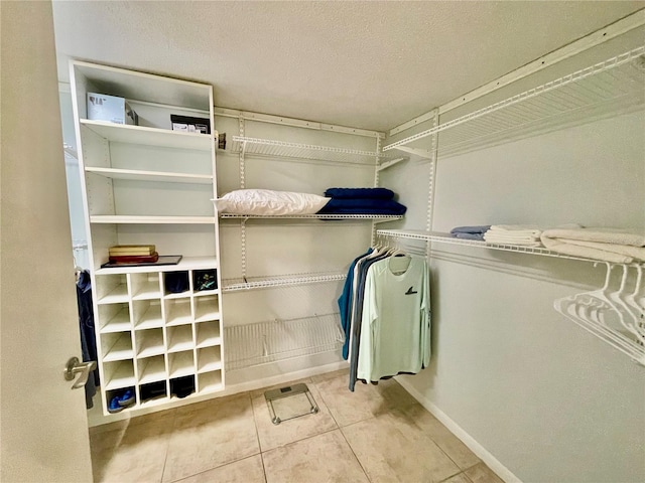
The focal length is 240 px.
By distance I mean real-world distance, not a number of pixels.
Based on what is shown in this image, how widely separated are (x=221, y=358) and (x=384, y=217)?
156cm

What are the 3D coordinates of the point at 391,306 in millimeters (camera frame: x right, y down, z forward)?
(457, 431, 1616)

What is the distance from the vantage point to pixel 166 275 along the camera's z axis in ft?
4.90

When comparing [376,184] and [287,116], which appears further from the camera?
[376,184]

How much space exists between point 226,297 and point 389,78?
1.84 m

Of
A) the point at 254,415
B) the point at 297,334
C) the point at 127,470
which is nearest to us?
the point at 127,470

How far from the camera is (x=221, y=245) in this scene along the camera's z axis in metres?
1.85

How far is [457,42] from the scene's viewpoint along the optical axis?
1.04 m

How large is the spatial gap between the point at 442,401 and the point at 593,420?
85 cm

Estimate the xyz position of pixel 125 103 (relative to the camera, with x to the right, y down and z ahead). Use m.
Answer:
(-1.08, -0.76, 1.33)

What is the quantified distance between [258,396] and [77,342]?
1.49m

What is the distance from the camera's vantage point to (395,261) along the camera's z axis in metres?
1.64

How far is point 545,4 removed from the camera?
2.80 feet

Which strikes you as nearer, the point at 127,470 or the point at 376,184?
the point at 127,470

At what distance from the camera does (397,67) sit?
4.02 feet

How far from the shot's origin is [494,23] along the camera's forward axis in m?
0.93

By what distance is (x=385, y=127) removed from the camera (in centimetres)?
208

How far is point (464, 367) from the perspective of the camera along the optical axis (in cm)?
156

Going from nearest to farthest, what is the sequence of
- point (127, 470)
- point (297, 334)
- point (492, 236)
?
point (492, 236), point (127, 470), point (297, 334)

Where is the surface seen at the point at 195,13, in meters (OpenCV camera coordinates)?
(-0.48, -0.87, 0.93)

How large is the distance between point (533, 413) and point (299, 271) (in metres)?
1.64

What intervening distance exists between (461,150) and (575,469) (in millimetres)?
1666

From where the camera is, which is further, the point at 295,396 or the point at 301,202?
the point at 295,396
